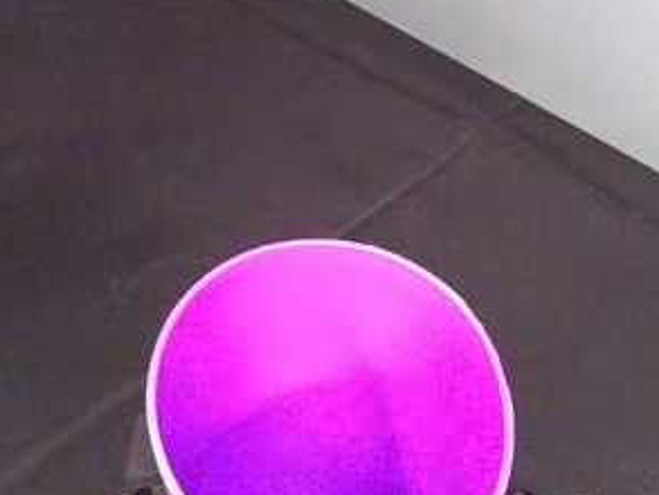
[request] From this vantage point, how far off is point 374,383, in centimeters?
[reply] approximately 18.1 centimeters
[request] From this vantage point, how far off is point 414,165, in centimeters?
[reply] approximately 44.2 centimeters
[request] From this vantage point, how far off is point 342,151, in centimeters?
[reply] approximately 44.5 centimeters
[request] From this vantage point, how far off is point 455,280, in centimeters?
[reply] approximately 39.2 centimeters
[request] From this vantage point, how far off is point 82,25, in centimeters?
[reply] approximately 50.3 centimeters
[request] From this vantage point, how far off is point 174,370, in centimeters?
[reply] approximately 16.1 centimeters
